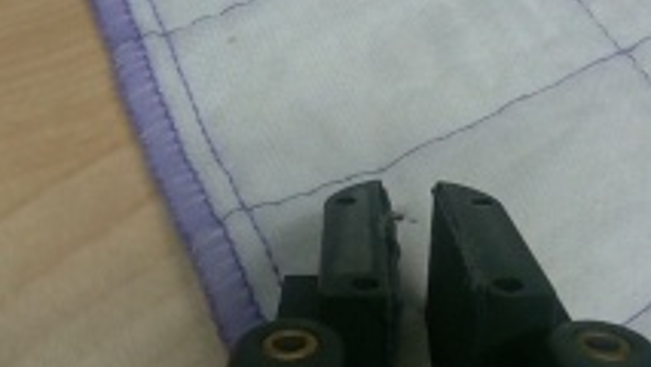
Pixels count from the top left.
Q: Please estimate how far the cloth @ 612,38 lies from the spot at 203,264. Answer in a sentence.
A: The distance from the cloth @ 612,38 to the spot at 203,264 is 99mm.
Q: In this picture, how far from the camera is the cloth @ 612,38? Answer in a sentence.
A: The camera is separated from the cloth @ 612,38 by 143mm.
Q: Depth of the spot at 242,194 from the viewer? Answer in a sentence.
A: The z-distance from the camera to the spot at 242,194 is 121mm.
